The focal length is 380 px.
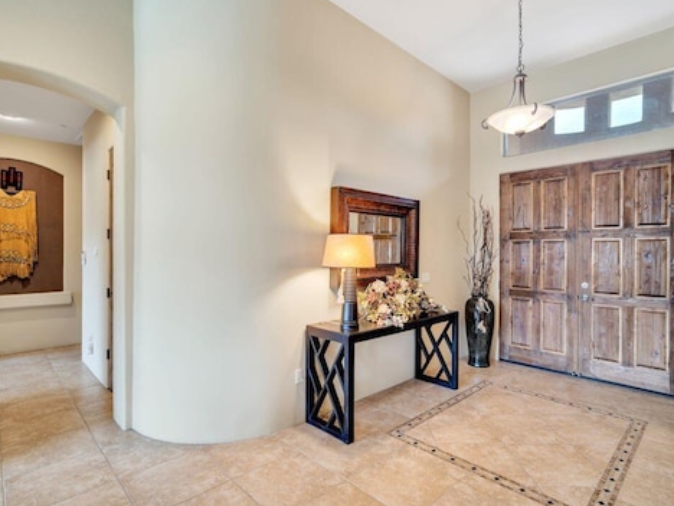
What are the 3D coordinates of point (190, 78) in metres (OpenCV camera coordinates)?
(-1.08, -1.30, 2.86)

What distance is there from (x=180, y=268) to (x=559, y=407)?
3.53 m

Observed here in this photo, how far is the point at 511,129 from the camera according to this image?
10.3ft

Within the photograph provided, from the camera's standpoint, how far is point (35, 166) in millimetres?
5735

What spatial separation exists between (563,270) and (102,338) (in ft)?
17.3

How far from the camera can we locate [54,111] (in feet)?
15.2

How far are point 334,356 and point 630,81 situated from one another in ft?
13.9

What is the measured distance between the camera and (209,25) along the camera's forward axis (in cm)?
286

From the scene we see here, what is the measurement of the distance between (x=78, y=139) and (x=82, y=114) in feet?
3.98

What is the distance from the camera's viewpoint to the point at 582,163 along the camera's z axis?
164 inches

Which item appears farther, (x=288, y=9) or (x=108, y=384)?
(x=108, y=384)

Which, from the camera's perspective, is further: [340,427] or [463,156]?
[463,156]

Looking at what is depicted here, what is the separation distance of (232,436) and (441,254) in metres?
3.09

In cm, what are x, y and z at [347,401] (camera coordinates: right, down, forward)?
(9, 112, 282)

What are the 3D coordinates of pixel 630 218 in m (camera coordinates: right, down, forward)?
(3.09, -0.36, 3.84)

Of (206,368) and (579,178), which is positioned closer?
(206,368)

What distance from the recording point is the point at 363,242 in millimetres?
3097

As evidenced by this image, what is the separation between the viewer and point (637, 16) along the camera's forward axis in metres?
3.48

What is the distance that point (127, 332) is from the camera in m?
3.08

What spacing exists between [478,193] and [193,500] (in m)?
4.58

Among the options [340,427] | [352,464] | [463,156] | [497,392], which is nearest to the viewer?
[352,464]

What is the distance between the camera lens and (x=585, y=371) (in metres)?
4.15

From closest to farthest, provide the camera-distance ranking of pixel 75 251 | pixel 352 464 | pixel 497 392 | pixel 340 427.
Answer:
pixel 352 464
pixel 340 427
pixel 497 392
pixel 75 251
